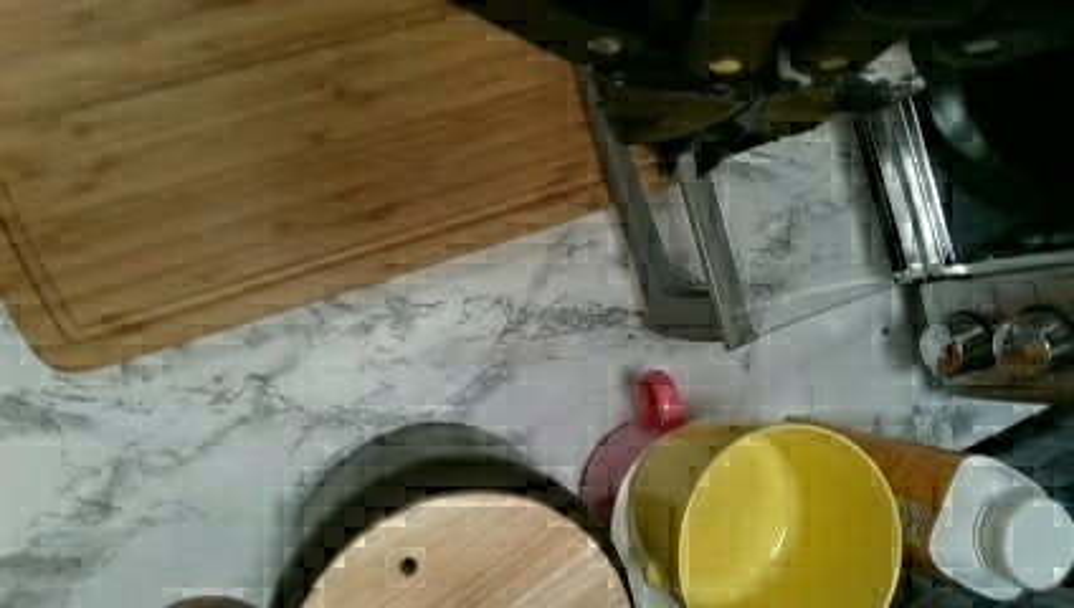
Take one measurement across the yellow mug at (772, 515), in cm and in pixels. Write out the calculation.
Actual span ≈ 12.2 cm
Edge pixels: (629, 515), (895, 515)
Apparent span = 895 − 629 = 266 px
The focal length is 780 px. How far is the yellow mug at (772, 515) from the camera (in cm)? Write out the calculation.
Distance = focal length × actual span / apparent span = 780 × 12.2 / 266 = 35.8 cm
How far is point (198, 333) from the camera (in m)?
0.437
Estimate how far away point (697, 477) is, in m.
0.342
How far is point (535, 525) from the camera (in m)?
0.325
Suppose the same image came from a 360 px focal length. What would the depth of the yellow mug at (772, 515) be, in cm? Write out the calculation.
Distance = focal length × actual span / apparent span = 360 × 12.2 / 266 = 16.5 cm
